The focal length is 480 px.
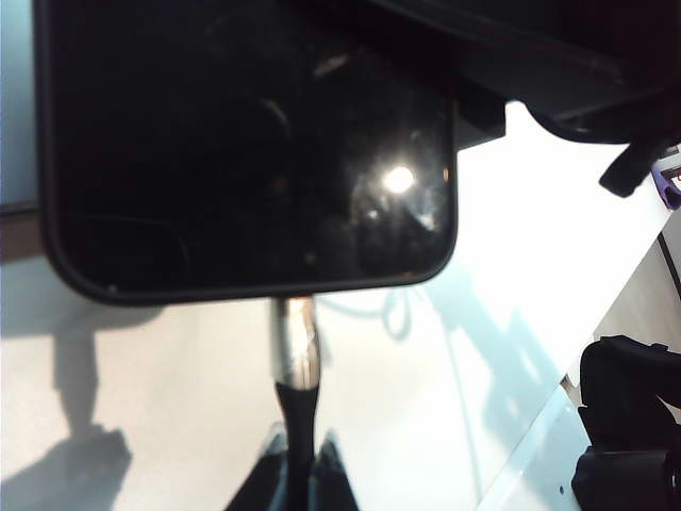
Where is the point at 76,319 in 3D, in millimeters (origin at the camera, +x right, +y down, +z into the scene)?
(-82, 19, 145)

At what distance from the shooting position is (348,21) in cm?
9.7

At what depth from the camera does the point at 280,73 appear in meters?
0.09

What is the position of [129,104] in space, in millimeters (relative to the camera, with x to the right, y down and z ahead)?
(-35, -24, 78)

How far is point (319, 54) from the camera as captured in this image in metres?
0.10

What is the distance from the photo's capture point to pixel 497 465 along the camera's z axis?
288mm

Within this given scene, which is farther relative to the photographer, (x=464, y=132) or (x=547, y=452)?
(x=547, y=452)

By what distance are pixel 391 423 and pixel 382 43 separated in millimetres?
181

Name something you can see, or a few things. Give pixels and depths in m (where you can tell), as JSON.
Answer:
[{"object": "phone", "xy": [245, 138], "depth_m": 0.088}, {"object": "cable", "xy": [299, 410]}]

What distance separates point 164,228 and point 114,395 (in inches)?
3.52

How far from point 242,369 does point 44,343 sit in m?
0.07

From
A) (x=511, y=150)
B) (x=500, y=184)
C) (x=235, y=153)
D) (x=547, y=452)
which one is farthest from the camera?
(x=511, y=150)

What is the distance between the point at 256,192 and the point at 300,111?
18mm

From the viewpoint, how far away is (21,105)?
133mm

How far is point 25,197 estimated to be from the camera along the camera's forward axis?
0.13 m

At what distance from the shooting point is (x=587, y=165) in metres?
0.61

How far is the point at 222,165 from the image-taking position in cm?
8.6

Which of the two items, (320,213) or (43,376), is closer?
(320,213)
